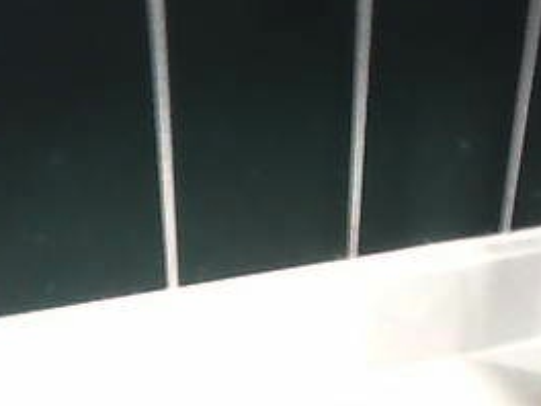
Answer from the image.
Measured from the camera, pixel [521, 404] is 38.7 cm away.
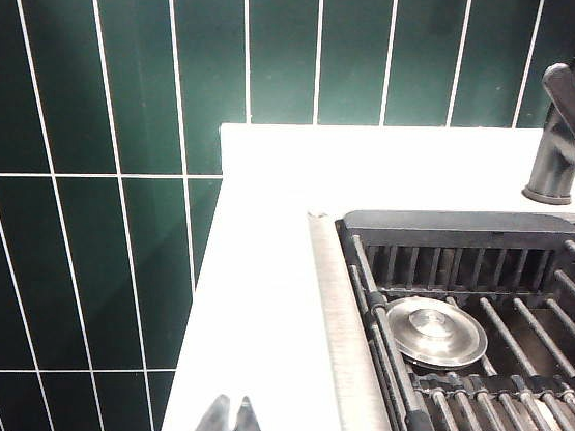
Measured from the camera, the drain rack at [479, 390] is 34.3 cm away.
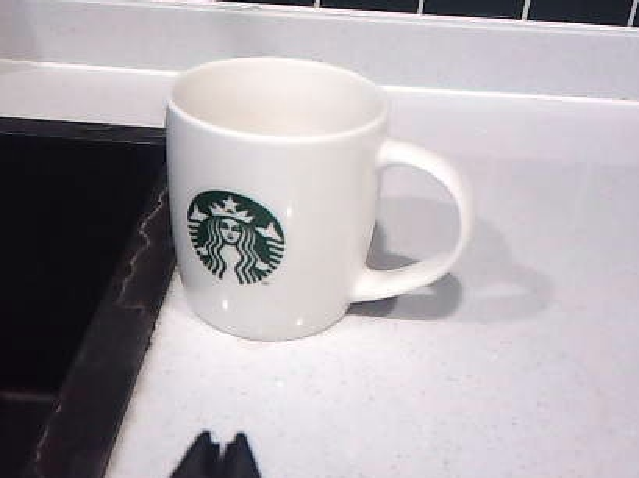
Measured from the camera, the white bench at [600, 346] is 30.0 cm away.
